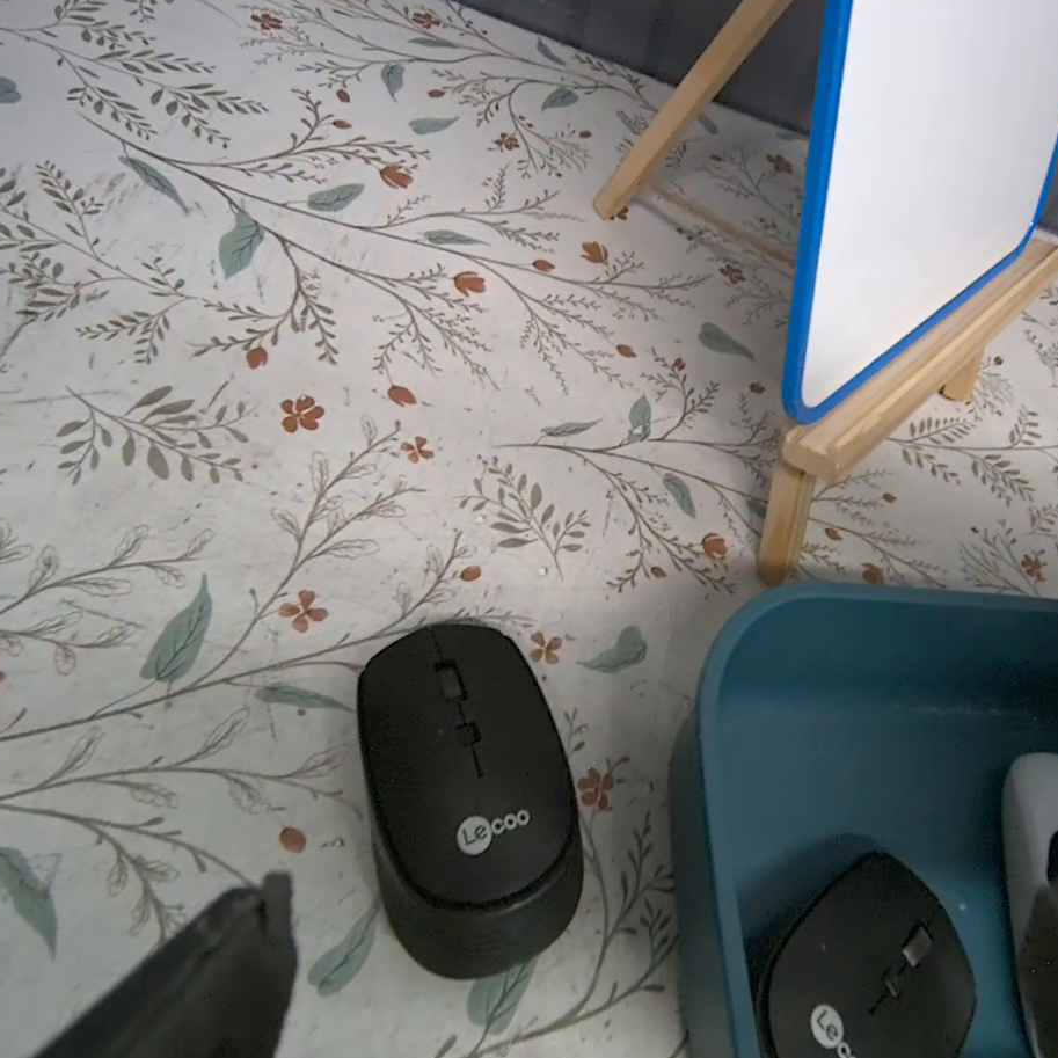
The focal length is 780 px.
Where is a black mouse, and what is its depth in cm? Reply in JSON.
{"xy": [466, 797], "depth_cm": 22.2}
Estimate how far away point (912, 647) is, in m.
0.289
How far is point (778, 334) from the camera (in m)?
0.424
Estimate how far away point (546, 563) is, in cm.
30.4
